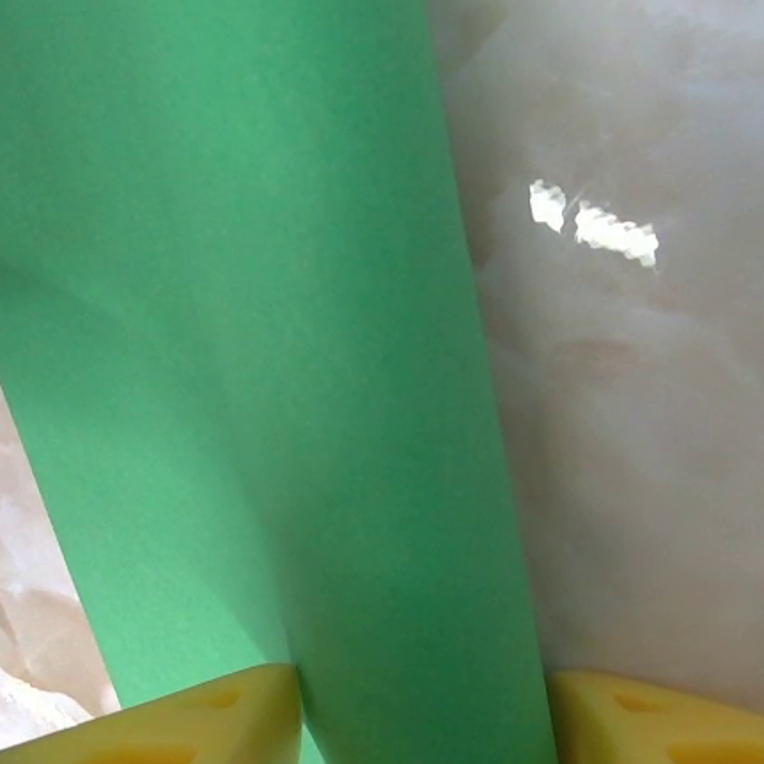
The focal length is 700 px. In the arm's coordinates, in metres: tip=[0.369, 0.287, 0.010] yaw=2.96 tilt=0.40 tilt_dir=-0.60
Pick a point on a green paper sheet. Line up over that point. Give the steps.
Green paper sheet: at (194, 195)
Going straight down, the gripper lands at: (434, 696)
Offset right in the picture ≈ -0.021 m
Offset up in the picture ≈ 0.063 m
Picture right, in the arm's axes = (cos(yaw), sin(yaw)) = (cos(2.96), sin(2.96)) = (-0.984, 0.181)
Picture up, in the arm's axes = (-sin(yaw), cos(yaw)) = (-0.181, -0.984)
Move = offset right × picture right + offset up × picture up = -0.021 × (-0.984, 0.181) + 0.063 × (-0.181, -0.984) = (0.009, -0.066) m
New position = tip + move = (0.369, 0.287) + (0.009, -0.066) = (0.378, 0.221) m
Length of the move = √(0.009² + (-0.066)²) = 0.067 m
Already lined up (within 0.02 m)? 0.067 ≥ 0.02, so no
